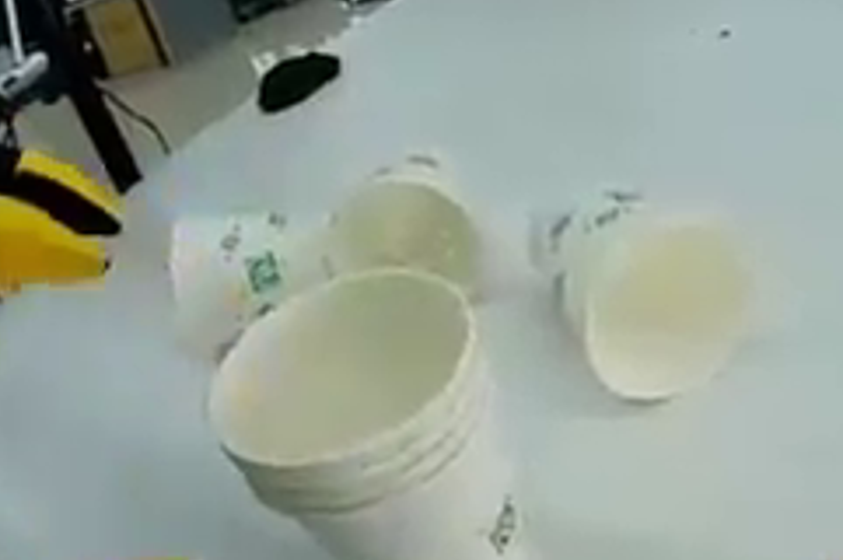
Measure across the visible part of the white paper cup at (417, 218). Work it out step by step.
Physical span ≈ 6.6 cm
Edges: (341, 205), (479, 230)
Apparent span = √((479 − 341)² + (230 − 205)²) = 140 px
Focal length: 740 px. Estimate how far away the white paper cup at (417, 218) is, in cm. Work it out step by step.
Depth = focal length × physical span ÷ apparent span = 740 × 6.6 ÷ 140 = 34.9 cm
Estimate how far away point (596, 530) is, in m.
0.236
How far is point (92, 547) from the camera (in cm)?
27.8
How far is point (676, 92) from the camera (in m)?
0.503
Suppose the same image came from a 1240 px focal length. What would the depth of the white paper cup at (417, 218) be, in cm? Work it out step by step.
Depth = focal length × physical span ÷ apparent span = 1240 × 6.6 ÷ 140 = 58.5 cm
